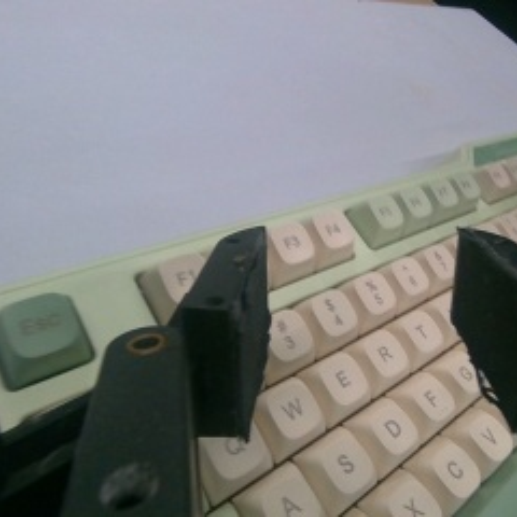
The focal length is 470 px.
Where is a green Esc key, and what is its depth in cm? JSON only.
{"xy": [37, 334], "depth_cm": 10.6}
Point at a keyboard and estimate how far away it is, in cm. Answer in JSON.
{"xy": [382, 440], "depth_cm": 12.9}
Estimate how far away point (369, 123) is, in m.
0.299
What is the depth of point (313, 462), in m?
0.119
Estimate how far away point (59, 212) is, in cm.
17.5
